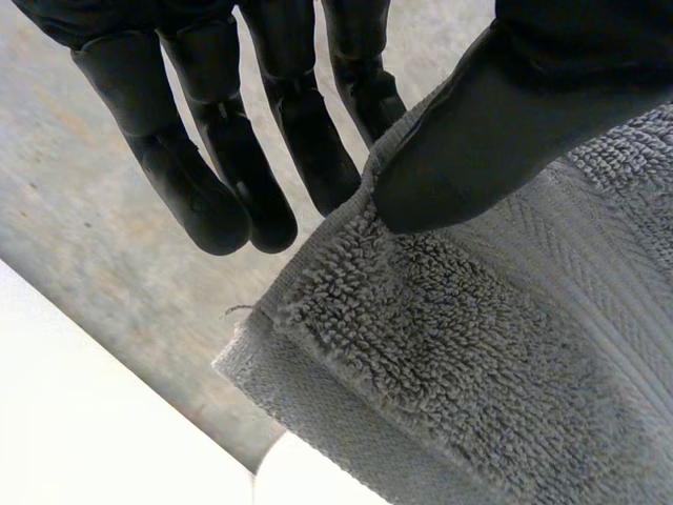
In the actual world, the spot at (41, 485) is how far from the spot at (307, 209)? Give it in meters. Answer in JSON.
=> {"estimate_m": 0.486}
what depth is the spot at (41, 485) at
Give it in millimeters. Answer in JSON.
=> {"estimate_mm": 384}
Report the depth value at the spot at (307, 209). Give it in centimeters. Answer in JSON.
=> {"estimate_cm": 69.9}
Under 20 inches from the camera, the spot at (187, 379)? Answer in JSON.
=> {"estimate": false}
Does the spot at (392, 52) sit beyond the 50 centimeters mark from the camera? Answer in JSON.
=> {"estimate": true}
